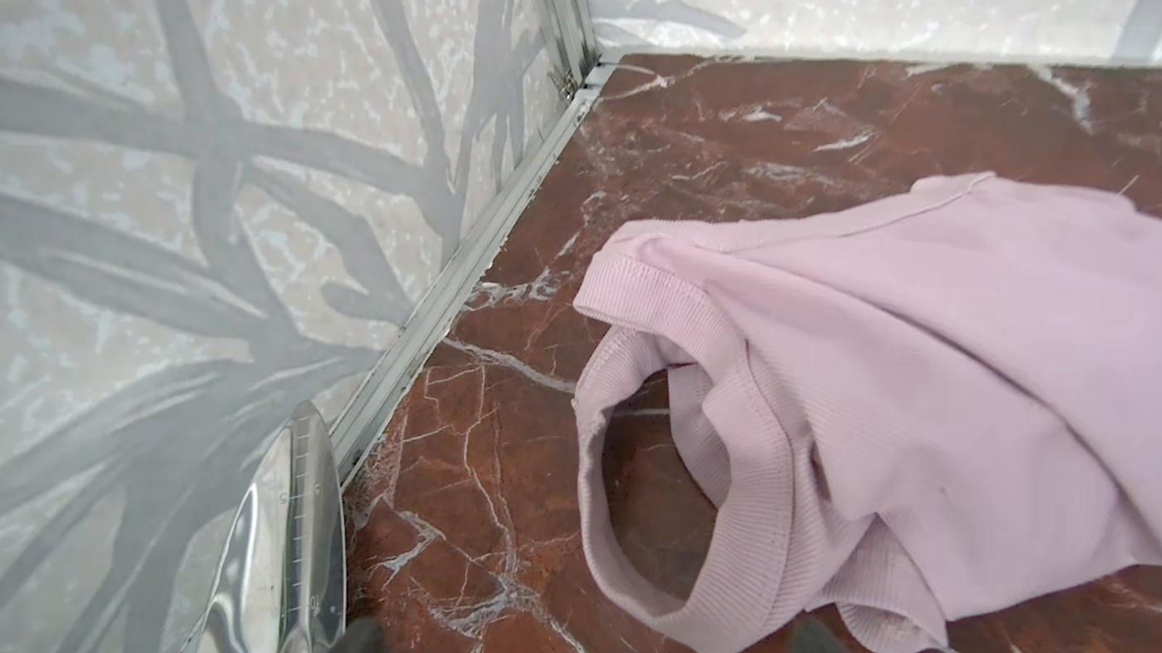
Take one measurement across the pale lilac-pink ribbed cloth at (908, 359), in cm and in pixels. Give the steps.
Real span ≈ 15.1 cm
Edge pixels: (885, 200), (947, 619)
Span in the image = √((947 − 885)² + (619 − 200)²) = 424 px
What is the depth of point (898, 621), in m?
0.190
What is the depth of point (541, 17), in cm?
47.2
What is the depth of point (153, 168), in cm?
26.0
